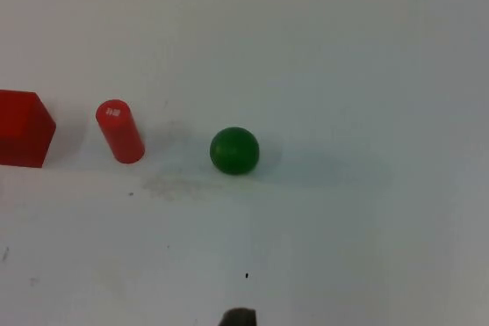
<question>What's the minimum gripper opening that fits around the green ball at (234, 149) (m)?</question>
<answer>It's about 0.044 meters across.</answer>
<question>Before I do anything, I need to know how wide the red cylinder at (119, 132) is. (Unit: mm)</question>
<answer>Probably around 27 millimeters.</answer>
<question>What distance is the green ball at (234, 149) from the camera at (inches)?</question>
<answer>It's 18.2 inches away.</answer>
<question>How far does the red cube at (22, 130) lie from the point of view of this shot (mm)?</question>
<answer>454 millimeters from the camera.</answer>
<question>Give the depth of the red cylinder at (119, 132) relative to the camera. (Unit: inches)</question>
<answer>Depth: 17.8 inches.</answer>
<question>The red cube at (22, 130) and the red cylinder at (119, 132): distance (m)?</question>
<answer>Just about 0.082 meters.</answer>
